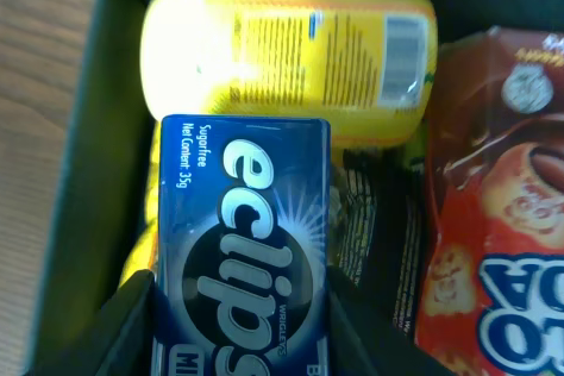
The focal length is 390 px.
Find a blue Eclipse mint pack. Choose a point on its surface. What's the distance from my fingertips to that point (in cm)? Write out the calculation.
Where the fingertips would meet: at (230, 302), depth ~ 9.5 cm
Blue Eclipse mint pack: at (240, 327), depth ~ 7.4 cm
Ahead = object depth - fingertip depth = 7.4 - 9.5 = -2.1 cm
Right of the fingertips ~ 0.2 cm
Down from the fingertips ~ -0.3 cm
Distance = sqrt(ahead**2 + right**2 + down**2) = sqrt((-2.1)**2 + 0.2**2 + (-0.3)**2) = 2.1 cm
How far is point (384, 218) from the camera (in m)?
0.122
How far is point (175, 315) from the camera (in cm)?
7.5
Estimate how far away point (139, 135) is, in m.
0.161
